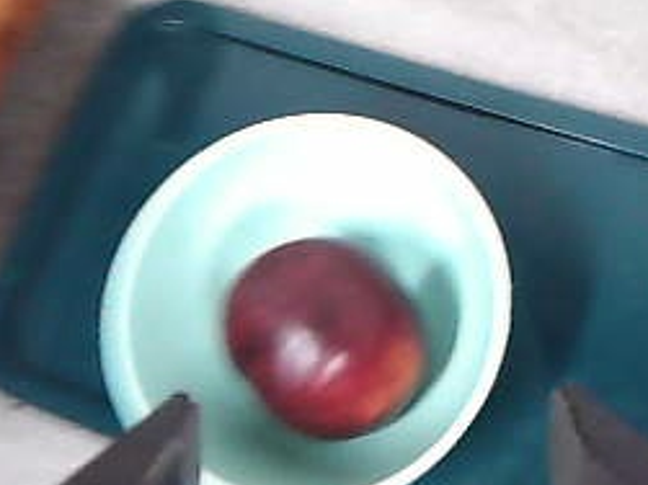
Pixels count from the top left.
- the plum at (326, 339) breadth: 5.3 centimeters
